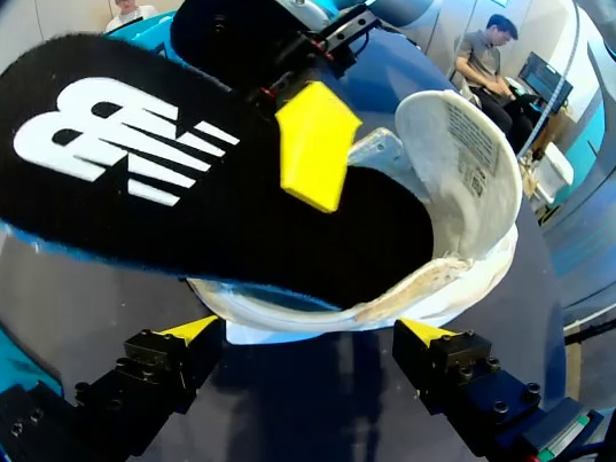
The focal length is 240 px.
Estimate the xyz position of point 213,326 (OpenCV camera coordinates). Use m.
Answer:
(-0.044, 0.045, 0.102)

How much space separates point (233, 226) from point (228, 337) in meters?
0.15

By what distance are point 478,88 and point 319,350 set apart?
73.78 inches

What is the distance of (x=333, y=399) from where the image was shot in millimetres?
156

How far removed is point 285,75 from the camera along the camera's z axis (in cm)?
10.3

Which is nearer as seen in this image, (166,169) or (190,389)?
(166,169)

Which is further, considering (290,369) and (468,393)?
(290,369)

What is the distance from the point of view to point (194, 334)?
0.262 ft

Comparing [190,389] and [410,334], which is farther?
[410,334]

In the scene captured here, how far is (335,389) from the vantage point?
0.16 metres

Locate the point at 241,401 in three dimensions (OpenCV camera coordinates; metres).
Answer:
(-0.052, 0.133, 0.150)

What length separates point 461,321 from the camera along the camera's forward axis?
18.8 cm

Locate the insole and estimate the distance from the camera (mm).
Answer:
(174, 178), 47 mm

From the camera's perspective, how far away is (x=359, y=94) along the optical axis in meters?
0.36

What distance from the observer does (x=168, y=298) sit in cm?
18.4

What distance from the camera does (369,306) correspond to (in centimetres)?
10.4

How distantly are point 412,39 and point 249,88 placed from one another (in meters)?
2.17

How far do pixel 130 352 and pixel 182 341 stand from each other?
0.066 feet
